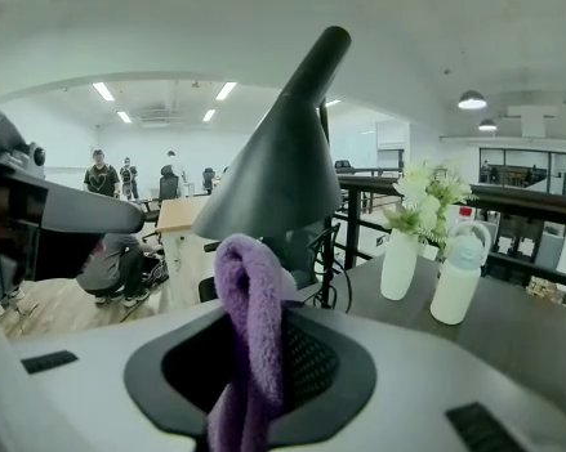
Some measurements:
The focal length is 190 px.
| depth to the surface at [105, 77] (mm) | 1083 |
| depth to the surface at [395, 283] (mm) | 444 |
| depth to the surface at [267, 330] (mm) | 77 |
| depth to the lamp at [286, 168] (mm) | 149 |
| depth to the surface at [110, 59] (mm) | 1000 |
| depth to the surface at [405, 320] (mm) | 387 |
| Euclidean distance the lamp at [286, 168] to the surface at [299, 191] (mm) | 22 |
